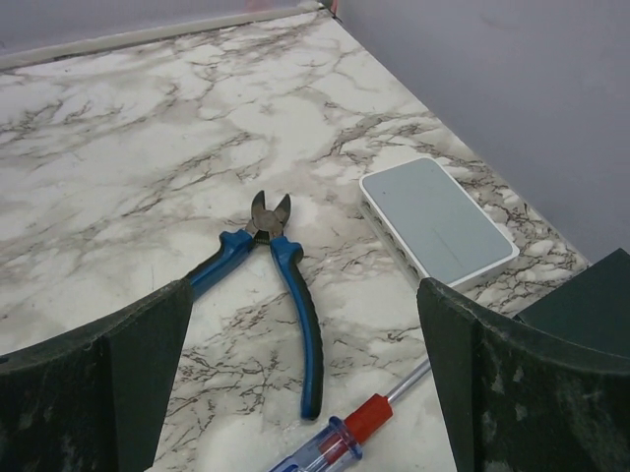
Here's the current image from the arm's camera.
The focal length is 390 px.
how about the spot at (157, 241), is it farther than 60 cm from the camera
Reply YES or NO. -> NO
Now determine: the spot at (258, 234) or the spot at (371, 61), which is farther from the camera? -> the spot at (371, 61)
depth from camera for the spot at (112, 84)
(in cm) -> 37.3 cm
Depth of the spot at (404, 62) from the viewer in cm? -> 42.7 cm
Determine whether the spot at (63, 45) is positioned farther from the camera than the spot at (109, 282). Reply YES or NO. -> YES
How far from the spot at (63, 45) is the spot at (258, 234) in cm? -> 34.6 cm
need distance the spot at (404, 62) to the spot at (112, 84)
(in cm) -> 30.4 cm
